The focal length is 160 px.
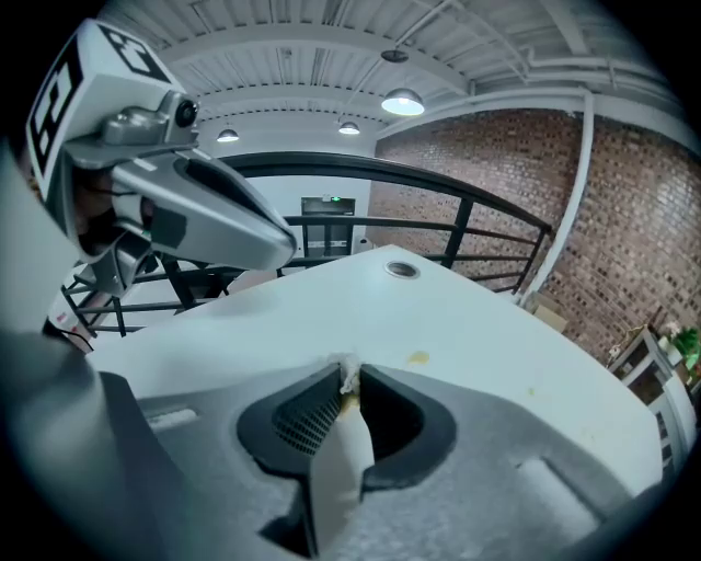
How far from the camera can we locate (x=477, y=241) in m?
2.04

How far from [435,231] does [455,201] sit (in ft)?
2.25

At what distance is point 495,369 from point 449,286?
148 mm

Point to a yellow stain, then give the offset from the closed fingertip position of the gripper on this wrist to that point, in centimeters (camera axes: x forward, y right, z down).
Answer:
[417,357], offset (3.2, 6.8, 1.4)

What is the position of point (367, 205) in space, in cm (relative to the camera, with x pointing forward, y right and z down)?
(578.8, 62.3, -293.6)

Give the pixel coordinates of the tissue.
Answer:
(346, 374)

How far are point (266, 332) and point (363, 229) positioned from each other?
650.3 centimetres

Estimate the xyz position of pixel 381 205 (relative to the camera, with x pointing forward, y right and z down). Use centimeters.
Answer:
(478.8, 95.7, -244.3)

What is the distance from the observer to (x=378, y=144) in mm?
4341

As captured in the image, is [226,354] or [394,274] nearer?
[226,354]

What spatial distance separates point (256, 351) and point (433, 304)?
209mm

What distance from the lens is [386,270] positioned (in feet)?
0.89

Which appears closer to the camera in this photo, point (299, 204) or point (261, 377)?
point (261, 377)

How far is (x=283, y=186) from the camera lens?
14.986 feet

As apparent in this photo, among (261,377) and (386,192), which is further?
(386,192)

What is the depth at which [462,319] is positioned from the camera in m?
0.18

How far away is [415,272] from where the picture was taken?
0.903 ft

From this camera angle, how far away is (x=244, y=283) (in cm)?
390.1

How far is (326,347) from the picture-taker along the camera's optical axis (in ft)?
0.47
